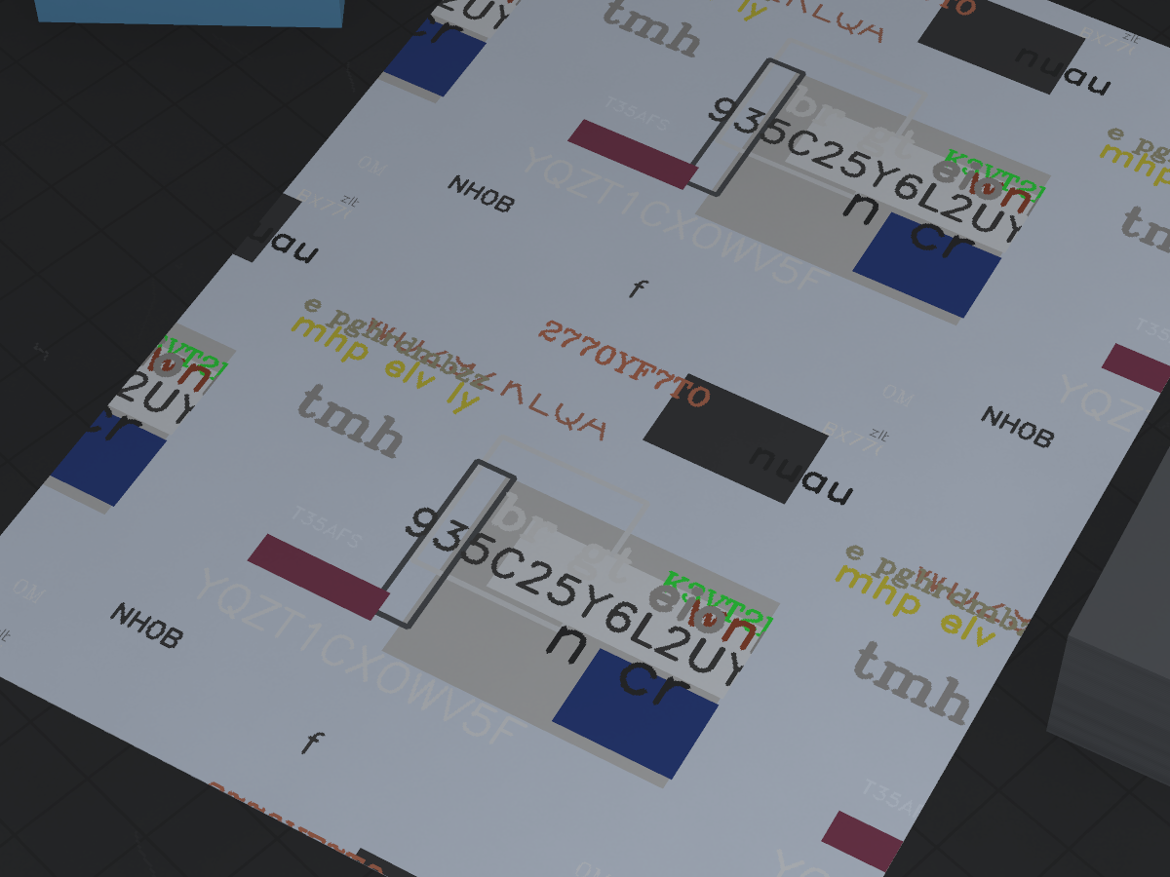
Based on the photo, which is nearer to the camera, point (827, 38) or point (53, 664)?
point (53, 664)

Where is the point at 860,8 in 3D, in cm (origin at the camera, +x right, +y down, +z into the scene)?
(7.0, -11.0, 78.2)

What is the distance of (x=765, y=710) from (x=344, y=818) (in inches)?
3.66

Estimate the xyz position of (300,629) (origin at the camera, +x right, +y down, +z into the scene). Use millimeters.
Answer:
(-62, 42, 671)

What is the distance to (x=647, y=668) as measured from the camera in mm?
665

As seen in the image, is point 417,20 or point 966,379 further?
point 417,20

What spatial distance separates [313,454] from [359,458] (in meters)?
0.01

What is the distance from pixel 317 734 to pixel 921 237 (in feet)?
0.64

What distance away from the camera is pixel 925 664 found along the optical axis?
0.67 meters

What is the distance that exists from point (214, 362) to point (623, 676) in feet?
0.42

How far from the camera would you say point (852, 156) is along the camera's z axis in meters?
0.75

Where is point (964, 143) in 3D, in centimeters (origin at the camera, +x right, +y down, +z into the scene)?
(9.3, -7.3, 75.4)

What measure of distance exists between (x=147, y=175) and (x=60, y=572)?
117 mm

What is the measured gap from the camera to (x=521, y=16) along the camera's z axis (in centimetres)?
78.0

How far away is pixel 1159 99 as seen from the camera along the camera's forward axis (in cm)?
76.3

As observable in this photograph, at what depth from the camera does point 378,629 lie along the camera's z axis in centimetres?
67.1

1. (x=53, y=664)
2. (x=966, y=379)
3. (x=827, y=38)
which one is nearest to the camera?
(x=53, y=664)

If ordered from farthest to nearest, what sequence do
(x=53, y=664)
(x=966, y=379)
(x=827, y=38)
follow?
1. (x=827, y=38)
2. (x=966, y=379)
3. (x=53, y=664)

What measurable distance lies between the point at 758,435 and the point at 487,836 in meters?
0.12

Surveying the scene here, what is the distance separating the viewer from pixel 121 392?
710mm

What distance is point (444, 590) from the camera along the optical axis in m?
0.68

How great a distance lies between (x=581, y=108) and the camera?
0.76m
